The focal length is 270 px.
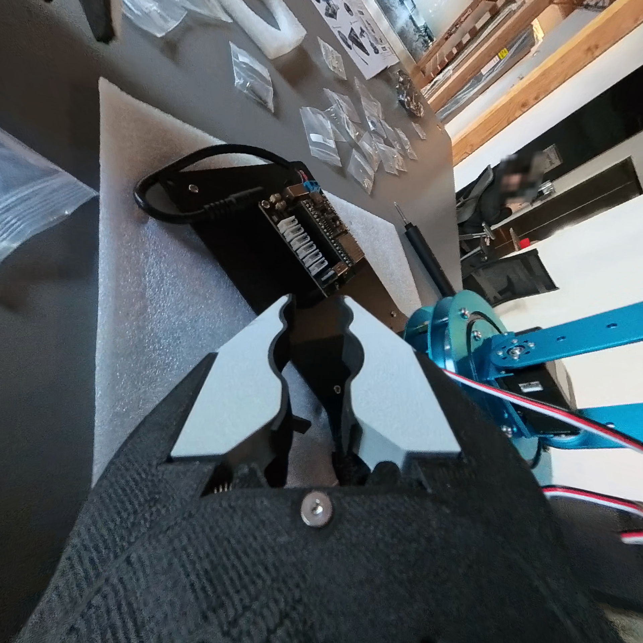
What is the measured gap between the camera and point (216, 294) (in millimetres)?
145

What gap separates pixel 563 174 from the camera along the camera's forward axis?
4267 millimetres

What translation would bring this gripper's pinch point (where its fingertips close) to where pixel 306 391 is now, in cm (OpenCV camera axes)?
(-0.7, 5.5, 0.6)

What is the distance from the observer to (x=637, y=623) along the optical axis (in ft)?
4.222

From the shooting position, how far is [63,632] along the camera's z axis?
0.038m

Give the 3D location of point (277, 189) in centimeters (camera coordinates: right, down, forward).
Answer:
(-3.0, -9.2, 18.7)

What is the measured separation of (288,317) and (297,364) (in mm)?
41

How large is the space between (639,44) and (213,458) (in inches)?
250.76

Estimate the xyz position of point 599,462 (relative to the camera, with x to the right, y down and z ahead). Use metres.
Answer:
(1.645, 0.835, 1.595)

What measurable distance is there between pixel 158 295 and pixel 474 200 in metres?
3.466

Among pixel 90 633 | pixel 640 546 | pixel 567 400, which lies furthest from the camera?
pixel 640 546

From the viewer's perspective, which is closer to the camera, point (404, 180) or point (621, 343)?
point (621, 343)

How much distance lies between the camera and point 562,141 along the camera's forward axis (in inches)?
156.19

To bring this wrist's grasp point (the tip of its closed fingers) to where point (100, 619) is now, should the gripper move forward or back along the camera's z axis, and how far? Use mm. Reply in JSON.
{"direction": "back", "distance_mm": 115}

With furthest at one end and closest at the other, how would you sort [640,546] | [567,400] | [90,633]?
[640,546] → [567,400] → [90,633]

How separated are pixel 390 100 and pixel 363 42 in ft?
0.399

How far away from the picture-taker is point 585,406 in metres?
1.811

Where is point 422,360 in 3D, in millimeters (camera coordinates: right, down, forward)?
(34, 13, 91)

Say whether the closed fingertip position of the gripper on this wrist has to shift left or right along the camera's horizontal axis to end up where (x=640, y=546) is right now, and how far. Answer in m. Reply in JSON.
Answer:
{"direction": "right", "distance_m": 1.520}

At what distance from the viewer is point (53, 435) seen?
0.091 meters

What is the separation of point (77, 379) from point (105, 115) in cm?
13.4

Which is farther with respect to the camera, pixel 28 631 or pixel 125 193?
pixel 125 193

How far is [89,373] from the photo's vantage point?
0.336ft

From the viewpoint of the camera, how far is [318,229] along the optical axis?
0.543 feet

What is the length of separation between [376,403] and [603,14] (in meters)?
3.168

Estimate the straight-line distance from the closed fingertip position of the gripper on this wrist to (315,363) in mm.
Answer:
40

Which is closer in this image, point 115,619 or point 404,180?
point 115,619
